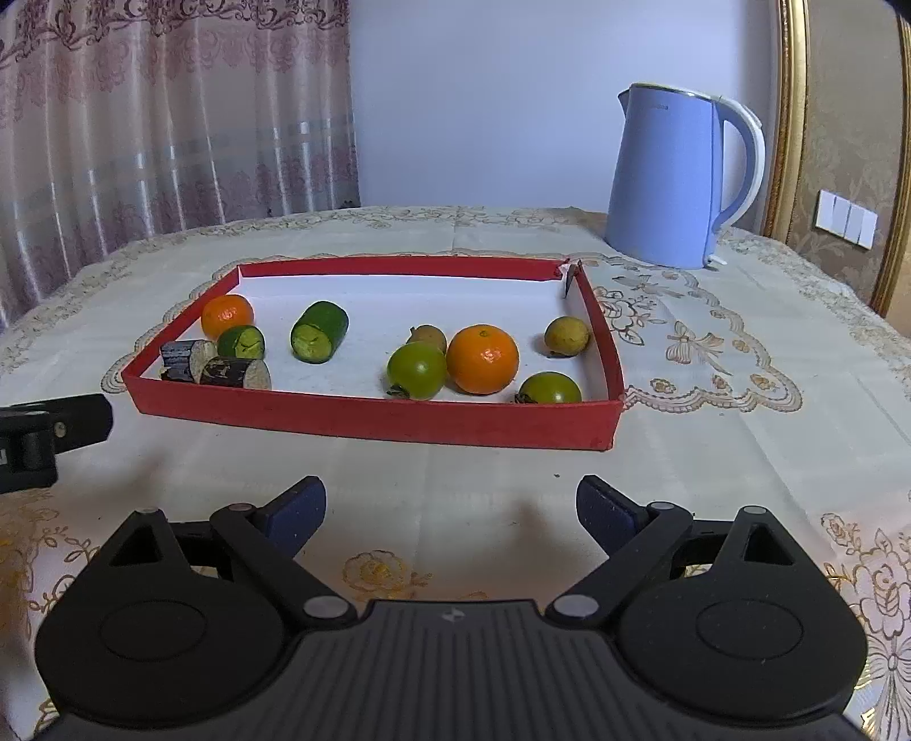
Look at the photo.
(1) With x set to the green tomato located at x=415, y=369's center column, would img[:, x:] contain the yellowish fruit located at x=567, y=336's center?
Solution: yes
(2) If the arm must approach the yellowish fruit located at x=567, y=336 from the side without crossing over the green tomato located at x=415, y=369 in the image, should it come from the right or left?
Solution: right
